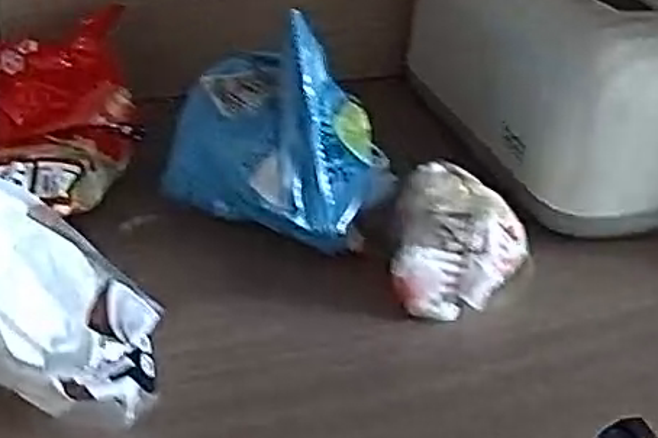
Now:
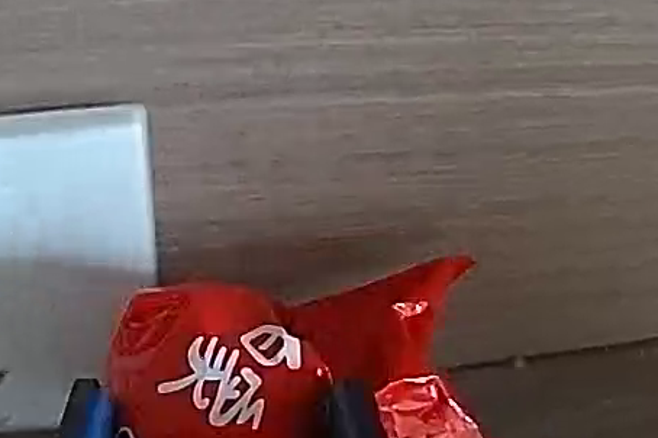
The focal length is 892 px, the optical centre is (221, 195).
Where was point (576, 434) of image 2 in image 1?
hidden
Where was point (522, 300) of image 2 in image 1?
[162, 60]
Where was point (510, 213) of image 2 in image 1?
[143, 11]
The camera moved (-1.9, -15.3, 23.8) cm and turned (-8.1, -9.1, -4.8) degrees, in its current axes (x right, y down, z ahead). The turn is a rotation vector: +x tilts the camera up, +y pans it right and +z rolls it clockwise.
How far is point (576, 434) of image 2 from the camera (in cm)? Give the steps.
Match in image 1: hidden, so can't triangulate
Depth by eye ≈ 19.2 cm
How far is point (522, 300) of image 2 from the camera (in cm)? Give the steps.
Match in image 1: (162, 60)
Lens distortion: too large to triangulate
Depth by eye ≈ 19.1 cm
